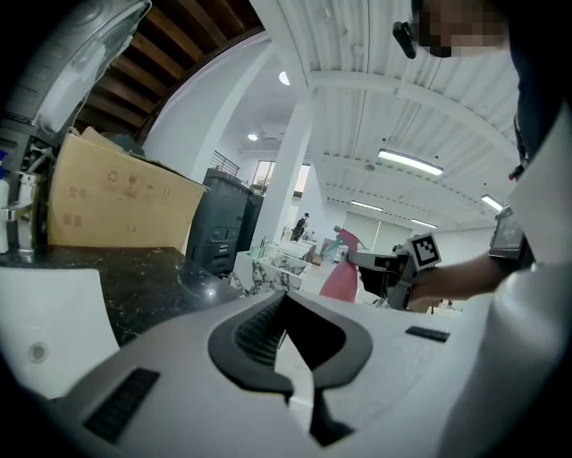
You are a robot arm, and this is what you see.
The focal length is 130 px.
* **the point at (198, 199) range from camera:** 50.8 centimetres
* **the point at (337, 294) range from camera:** 24.5 centimetres
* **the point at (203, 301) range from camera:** 24.3 centimetres
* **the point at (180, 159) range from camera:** 68.3 centimetres
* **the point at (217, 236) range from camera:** 104.6 centimetres
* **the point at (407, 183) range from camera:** 269.8 centimetres
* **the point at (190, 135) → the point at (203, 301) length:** 99.3 centimetres
